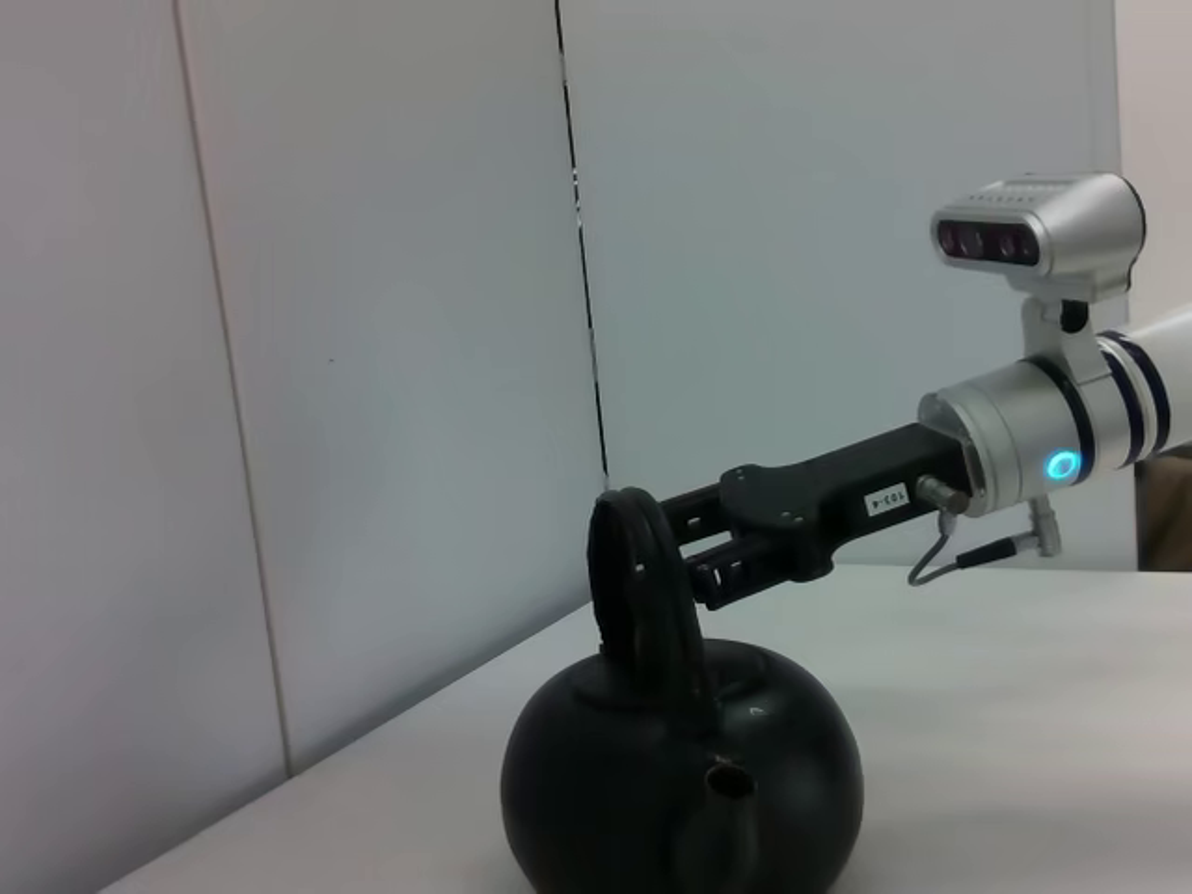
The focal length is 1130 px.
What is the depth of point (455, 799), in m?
0.544
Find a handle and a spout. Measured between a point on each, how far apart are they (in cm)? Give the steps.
Handle: at (643, 600), depth ≈ 38.2 cm
Spout: at (717, 839), depth ≈ 36.1 cm
Difference in the image plane ≈ 7.6 cm
Depth difference = 38.2 − 36.1 = 2.1 cm
Straight-line distance = √(difference in the image plane² + depth difference²) = √(7.6² + 2.1²) = 7.9 cm
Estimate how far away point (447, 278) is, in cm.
76.0
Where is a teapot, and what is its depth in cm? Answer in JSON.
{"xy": [684, 762], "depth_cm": 36.9}
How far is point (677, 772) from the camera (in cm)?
36.8
